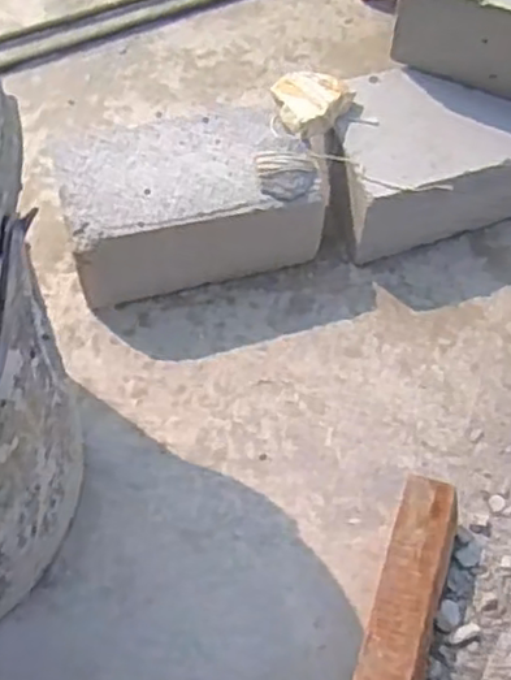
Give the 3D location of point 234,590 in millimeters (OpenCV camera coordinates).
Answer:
(-14, 172, 610)

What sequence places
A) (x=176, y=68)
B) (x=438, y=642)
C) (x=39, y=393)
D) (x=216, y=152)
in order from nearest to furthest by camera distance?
1. (x=39, y=393)
2. (x=438, y=642)
3. (x=216, y=152)
4. (x=176, y=68)

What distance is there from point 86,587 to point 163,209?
10.64 inches

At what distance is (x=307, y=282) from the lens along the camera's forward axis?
0.727 metres

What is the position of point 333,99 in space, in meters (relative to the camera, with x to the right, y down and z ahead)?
(0.062, -0.191, 0.667)

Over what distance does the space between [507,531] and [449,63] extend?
1.224 feet

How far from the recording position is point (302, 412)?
674mm

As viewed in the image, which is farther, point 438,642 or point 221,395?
point 221,395

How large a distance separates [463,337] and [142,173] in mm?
294

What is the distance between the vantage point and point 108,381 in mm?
685

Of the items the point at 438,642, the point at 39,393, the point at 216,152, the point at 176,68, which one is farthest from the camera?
the point at 176,68

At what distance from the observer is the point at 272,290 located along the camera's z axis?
2.372ft

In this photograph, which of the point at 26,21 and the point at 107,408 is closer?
the point at 107,408

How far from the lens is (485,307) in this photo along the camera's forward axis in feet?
2.368

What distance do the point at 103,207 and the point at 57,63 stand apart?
11.56 inches

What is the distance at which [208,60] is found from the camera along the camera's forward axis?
85.2 centimetres

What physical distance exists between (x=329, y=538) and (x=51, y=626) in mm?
199

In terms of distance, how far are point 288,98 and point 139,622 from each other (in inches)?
15.53

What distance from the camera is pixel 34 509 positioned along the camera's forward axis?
539 mm

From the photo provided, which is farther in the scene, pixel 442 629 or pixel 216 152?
pixel 216 152

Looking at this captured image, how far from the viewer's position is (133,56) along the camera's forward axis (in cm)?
84.9

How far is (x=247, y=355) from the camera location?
2.285ft

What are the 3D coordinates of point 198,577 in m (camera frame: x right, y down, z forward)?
(-0.039, 0.164, 0.614)
